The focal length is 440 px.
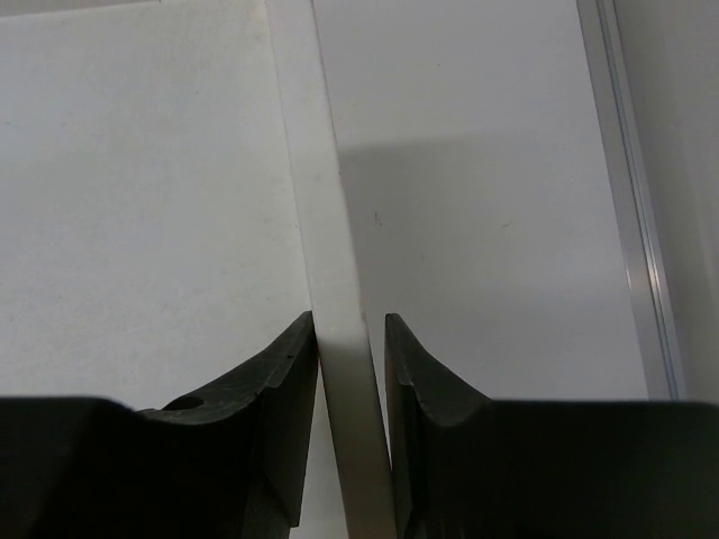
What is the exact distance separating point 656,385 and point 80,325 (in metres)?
0.471

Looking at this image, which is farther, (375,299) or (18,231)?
(375,299)

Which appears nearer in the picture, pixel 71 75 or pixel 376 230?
pixel 71 75

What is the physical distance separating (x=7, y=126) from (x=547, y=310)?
40.4 centimetres

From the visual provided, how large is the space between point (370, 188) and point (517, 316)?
0.183m

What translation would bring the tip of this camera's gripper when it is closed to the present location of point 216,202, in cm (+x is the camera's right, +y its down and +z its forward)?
(-5.1, -4.3, 1.3)

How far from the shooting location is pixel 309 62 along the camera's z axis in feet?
0.442

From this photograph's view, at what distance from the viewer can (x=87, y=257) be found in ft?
0.517

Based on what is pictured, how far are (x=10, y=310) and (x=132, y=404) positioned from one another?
5.5 cm

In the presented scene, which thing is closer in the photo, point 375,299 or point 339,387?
point 339,387

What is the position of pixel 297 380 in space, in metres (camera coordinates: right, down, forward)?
(-0.016, 0.026, 0.100)

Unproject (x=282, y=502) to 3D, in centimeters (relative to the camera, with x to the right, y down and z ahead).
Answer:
(-1.7, 4.6, 8.6)

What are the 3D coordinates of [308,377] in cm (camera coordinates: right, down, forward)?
(-1.6, 3.0, 11.7)

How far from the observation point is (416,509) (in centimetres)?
6.8

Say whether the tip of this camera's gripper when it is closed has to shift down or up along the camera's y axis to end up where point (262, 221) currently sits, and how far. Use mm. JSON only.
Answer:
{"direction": "up", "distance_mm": 36}

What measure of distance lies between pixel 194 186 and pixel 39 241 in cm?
5.8

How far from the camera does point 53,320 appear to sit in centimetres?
15.4

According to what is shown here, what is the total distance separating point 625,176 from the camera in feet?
1.470

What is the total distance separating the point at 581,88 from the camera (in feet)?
1.461

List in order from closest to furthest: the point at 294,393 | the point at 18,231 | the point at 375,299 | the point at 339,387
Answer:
1. the point at 294,393
2. the point at 339,387
3. the point at 18,231
4. the point at 375,299

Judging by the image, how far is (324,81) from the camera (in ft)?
0.441

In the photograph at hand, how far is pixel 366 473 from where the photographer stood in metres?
0.119

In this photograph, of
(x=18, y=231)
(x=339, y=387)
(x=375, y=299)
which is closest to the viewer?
(x=339, y=387)

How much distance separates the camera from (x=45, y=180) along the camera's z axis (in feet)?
0.524

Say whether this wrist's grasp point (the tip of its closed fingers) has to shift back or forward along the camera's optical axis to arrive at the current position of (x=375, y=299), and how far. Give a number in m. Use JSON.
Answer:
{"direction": "forward", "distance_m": 0.255}

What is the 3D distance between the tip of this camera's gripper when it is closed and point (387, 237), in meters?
0.268

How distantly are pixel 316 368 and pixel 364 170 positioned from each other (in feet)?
1.029
